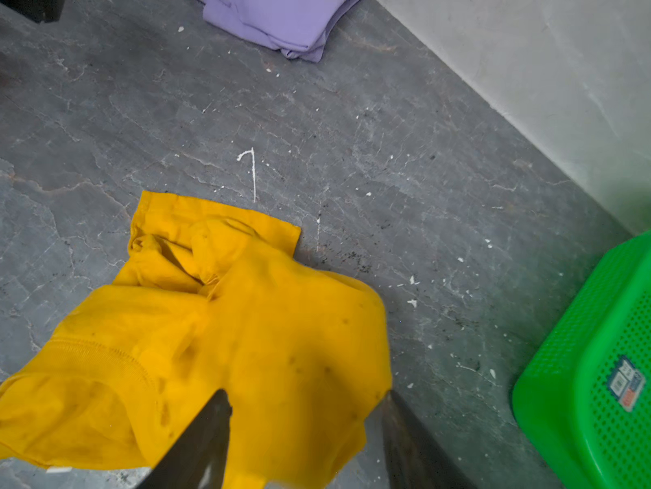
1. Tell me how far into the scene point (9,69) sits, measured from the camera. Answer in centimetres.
The camera is 28.9cm from point (9,69).
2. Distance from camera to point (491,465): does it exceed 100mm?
yep
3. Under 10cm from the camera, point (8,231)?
nope
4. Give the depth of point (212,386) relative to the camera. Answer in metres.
I'd say 0.188m.
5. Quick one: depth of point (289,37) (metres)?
0.360m or so.
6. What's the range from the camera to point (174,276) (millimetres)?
That's 243mm.
